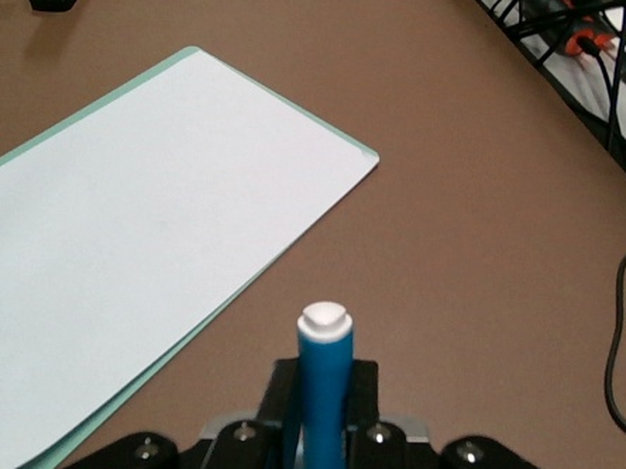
The range from the camera to the marker located at (329,399) is 15.6 cm.
In camera coordinates, pixel (269,185) has a depth of 40.0 cm.
In camera coordinates, pixel (196,311) has a depth of 34.4 cm.
Pixel (243,2) lies at a distance from the marker located at (329,399) of about 48.3 cm.
